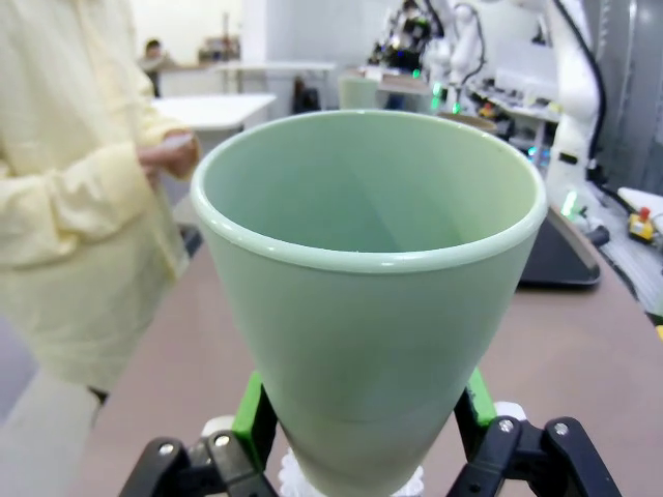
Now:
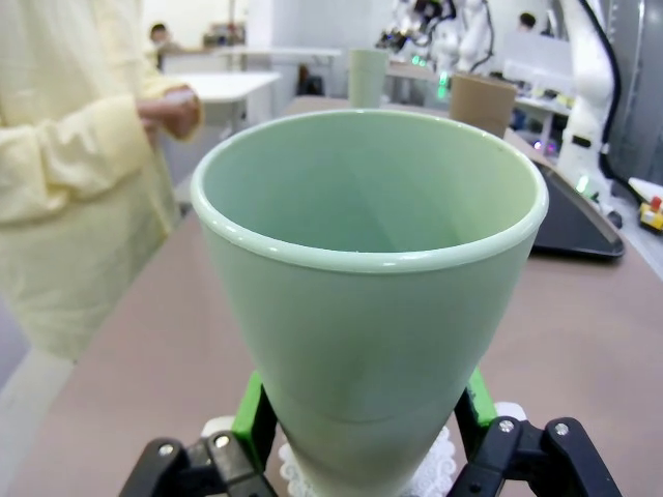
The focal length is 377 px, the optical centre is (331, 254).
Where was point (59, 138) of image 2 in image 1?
[66, 187]
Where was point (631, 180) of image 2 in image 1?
[620, 190]
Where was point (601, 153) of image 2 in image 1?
[588, 169]
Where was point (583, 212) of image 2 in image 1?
[565, 238]
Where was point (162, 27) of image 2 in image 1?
[156, 43]
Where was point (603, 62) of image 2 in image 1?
[588, 80]
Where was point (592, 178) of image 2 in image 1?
[579, 193]
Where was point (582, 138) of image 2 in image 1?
[569, 155]
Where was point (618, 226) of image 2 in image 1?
[605, 241]
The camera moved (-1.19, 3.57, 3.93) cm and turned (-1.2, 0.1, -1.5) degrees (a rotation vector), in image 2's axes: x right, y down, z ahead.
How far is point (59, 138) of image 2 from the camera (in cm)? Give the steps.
Same point in image 1: (66, 187)
Lens distortion: too large to triangulate
Estimated depth ≈ 35.1 cm
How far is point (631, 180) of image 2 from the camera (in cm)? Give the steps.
Same point in image 1: (620, 190)
Lens distortion: too large to triangulate
Estimated depth ≈ 97.6 cm
